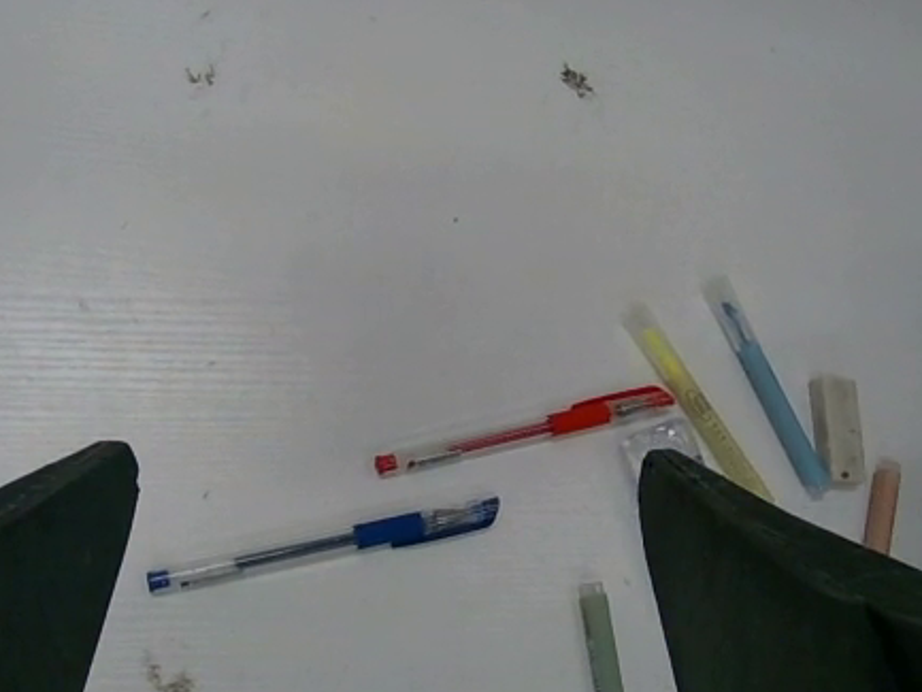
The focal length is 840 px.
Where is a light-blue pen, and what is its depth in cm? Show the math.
Position in the image: (812, 471)
Opposite edges: (711, 280), (823, 493)
Apparent span = sqrt((823 - 711)**2 + (493 - 280)**2) = 241 px
Physical span ~ 12.0 cm
Depth = focal length * physical span / apparent span = 840 * 12.0 / 241 = 41.8 cm
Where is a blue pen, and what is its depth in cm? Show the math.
Position in the image: (424, 524)
Opposite edges: (147, 585), (497, 510)
Apparent span = sqrt((497 - 147)**2 + (585 - 510)**2) = 358 px
Physical span ~ 14.7 cm
Depth = focal length * physical span / apparent span = 840 * 14.7 / 358 = 34.5 cm
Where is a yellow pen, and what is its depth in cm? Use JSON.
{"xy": [650, 341], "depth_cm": 41.3}
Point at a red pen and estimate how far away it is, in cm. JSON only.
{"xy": [614, 407], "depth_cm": 39.2}
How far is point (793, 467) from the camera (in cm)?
41.4
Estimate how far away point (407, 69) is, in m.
0.428
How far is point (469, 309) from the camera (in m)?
0.396
